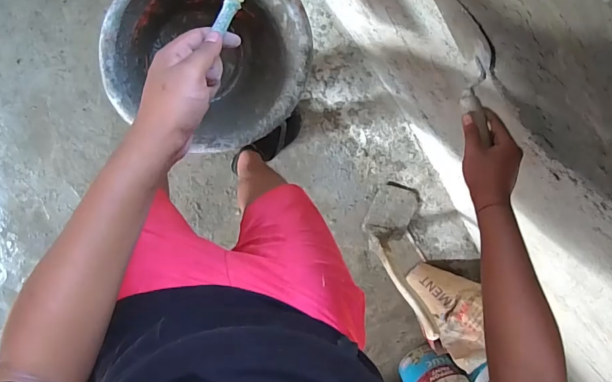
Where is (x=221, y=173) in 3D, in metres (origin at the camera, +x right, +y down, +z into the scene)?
(-0.262, -0.056, 1.270)

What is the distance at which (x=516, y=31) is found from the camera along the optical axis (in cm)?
40.8

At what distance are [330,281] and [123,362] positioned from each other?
12.87 inches

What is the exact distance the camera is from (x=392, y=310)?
165.9 centimetres

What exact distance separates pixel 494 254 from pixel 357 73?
2.745 ft

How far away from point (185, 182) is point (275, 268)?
2.449 ft

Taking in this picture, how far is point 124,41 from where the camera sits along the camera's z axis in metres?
0.522

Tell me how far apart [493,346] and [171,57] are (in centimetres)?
44.4

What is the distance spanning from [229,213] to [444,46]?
2.967 ft

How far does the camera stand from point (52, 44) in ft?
3.184

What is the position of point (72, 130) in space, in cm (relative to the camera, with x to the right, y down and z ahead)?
(-69.7, -18.5, 109.2)

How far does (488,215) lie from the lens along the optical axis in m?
0.484

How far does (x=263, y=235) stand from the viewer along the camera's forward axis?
0.675 m

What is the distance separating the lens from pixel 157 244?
0.569 metres

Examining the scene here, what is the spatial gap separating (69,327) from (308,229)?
466 millimetres

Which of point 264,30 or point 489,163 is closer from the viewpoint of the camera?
point 489,163

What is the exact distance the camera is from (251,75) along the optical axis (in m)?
0.699

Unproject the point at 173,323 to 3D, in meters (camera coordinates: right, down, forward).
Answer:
(-0.136, 0.132, 0.392)

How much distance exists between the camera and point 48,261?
293 mm
